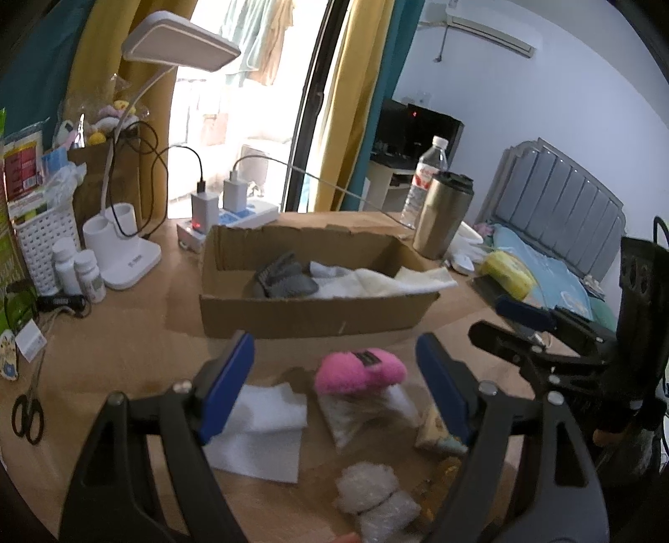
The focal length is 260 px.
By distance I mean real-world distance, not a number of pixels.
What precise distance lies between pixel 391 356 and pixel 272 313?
0.363ft

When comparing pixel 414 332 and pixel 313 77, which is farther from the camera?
pixel 313 77

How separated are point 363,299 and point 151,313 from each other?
0.239 metres

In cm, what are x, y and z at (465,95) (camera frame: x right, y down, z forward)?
(108.1, -142.1, 151.6)

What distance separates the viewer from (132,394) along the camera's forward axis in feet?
0.519

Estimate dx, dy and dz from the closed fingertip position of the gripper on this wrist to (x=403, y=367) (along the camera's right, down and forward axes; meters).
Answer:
(0.059, 0.046, 0.066)

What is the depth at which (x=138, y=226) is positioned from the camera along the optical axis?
13.29 inches

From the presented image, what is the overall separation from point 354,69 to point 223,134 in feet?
4.259

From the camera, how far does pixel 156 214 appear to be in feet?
1.462

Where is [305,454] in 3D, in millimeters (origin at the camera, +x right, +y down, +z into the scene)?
(-22, 150, 169)

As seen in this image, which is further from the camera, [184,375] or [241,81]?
[241,81]

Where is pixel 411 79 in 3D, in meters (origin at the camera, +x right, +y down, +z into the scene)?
(0.660, -1.596, 1.642)

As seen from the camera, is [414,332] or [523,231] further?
[523,231]

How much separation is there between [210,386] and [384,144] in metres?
1.833

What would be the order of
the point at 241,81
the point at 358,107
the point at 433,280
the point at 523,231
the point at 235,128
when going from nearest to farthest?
the point at 433,280 < the point at 358,107 < the point at 241,81 < the point at 235,128 < the point at 523,231

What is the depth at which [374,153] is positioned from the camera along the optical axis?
143.5cm

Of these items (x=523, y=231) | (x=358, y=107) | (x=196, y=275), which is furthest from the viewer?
(x=523, y=231)

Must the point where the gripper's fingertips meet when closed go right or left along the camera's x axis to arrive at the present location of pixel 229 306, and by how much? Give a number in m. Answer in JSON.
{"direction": "left", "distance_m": 0.088}

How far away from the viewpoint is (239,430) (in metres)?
0.167

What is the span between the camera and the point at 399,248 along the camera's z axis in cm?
36.6

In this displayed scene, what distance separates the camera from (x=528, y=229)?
1715mm

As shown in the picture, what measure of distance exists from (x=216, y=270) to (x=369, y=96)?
100.9cm

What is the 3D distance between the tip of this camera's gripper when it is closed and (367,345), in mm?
165

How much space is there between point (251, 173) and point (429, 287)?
7.154ft

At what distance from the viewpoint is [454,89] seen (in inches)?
60.24

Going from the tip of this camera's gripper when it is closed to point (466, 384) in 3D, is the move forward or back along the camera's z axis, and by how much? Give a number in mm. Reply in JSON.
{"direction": "back", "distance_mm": 58}

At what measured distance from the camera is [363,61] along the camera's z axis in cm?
74.5
